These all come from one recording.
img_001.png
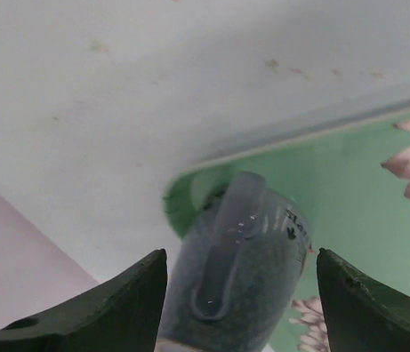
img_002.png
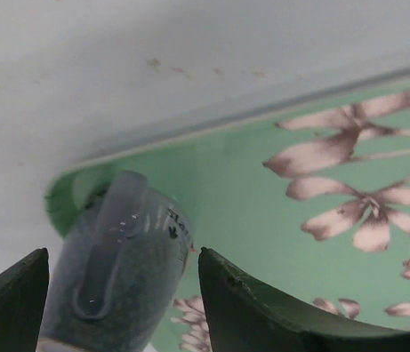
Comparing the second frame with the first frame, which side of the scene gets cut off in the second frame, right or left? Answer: Left.
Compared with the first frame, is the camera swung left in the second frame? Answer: No.
